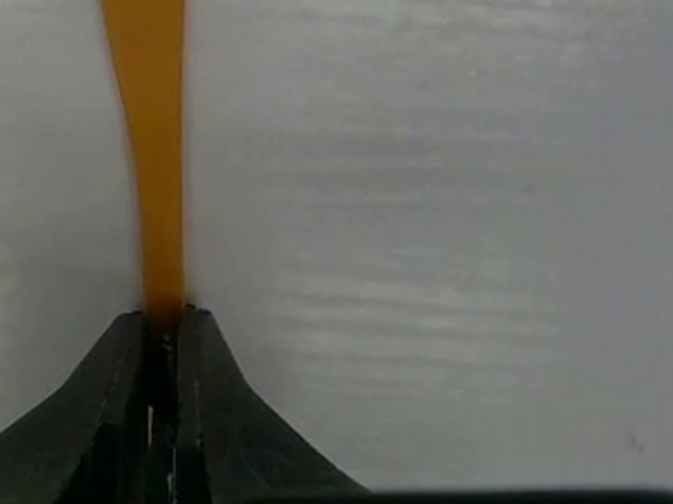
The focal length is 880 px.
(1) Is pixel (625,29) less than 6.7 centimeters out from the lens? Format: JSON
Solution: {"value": false}
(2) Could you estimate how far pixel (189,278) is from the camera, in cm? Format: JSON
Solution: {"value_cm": 14.4}
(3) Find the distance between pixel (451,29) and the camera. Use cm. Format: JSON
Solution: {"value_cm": 14.0}
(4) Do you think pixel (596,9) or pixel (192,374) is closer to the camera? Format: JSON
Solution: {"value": "pixel (192,374)"}
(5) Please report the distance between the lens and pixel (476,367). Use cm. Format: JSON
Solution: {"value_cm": 16.1}
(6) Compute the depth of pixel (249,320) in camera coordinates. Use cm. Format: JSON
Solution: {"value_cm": 14.9}
